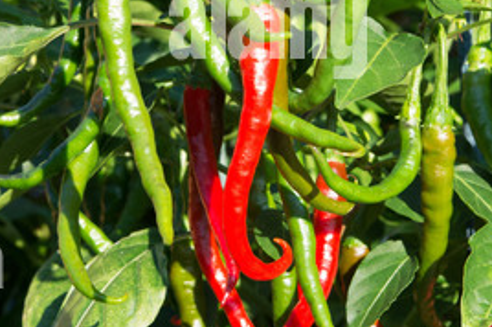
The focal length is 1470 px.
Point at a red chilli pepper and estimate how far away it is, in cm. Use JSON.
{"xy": [252, 147], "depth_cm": 54.7}
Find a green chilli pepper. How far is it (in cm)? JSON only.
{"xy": [122, 28], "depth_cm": 54.3}
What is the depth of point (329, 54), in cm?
55.4
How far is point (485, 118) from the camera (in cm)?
63.7
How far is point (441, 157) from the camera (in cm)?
60.7
